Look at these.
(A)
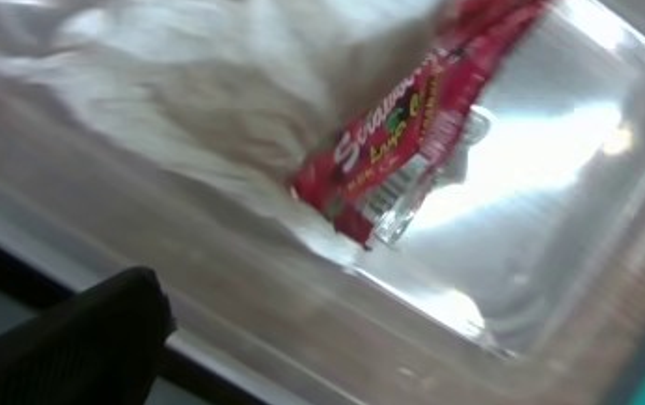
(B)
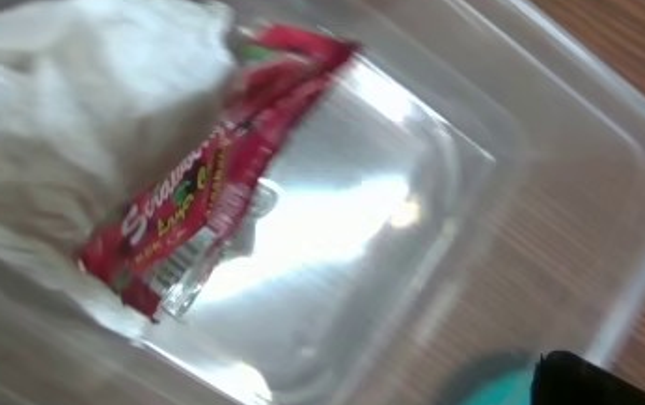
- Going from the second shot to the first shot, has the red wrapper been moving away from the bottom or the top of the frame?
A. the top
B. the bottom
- B
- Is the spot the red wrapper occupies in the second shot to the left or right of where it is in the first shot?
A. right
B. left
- B
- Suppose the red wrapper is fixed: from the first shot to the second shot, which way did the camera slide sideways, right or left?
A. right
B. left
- A
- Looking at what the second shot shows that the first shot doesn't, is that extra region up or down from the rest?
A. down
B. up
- B
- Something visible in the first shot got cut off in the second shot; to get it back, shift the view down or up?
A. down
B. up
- A
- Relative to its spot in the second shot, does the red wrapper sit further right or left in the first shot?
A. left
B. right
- B
